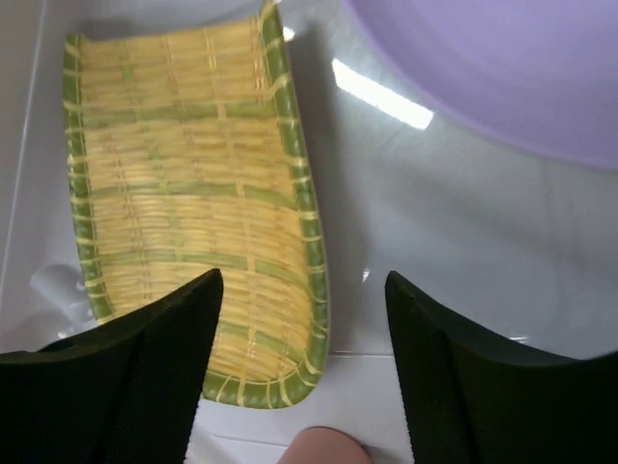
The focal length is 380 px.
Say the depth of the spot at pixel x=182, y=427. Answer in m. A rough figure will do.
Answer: ~0.10 meters
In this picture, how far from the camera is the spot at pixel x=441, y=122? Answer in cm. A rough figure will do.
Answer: ~17 centimeters
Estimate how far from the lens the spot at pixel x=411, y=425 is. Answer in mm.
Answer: ~104 millimeters
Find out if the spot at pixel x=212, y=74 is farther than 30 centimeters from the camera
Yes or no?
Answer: No
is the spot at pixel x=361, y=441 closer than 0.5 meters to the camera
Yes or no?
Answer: Yes
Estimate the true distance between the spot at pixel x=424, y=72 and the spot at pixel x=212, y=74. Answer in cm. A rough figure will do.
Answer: ~11 centimeters
